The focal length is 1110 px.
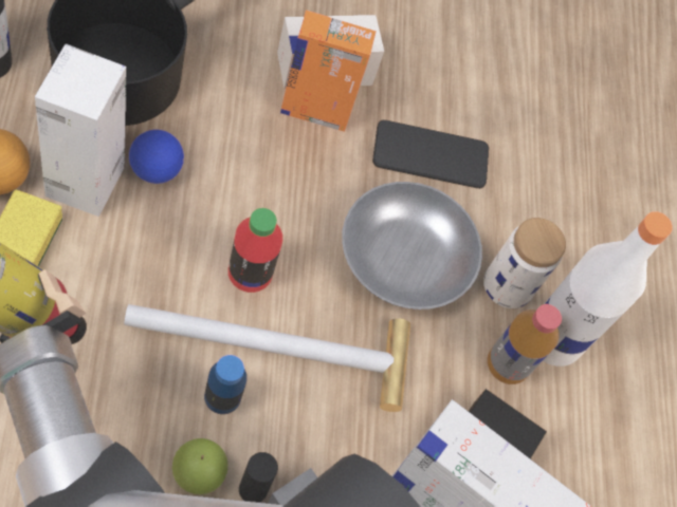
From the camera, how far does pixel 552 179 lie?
1.501 metres

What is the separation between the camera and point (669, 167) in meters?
1.547

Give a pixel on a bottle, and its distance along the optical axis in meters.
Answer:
(603, 287), 1.201 meters

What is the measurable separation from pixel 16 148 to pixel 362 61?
422 mm

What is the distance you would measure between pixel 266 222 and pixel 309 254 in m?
0.156

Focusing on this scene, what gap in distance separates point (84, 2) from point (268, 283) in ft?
1.445

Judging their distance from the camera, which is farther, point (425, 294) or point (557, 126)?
point (557, 126)

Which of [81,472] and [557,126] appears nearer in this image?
[81,472]

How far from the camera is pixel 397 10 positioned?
1.588 m

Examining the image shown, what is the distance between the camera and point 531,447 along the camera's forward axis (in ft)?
4.138

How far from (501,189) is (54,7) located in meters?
0.619

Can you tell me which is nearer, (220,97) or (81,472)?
(81,472)

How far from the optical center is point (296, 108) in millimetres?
1451

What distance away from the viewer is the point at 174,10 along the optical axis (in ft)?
4.633

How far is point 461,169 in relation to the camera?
147.1 cm

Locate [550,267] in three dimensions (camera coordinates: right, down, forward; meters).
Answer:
(0.251, 0.017, 1.303)

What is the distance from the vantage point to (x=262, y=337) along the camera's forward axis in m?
1.290

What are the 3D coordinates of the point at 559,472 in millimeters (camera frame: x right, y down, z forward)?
(262, 260, 1307)

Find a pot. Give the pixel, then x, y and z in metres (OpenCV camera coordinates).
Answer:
(129,44), at (-0.277, -0.277, 1.471)
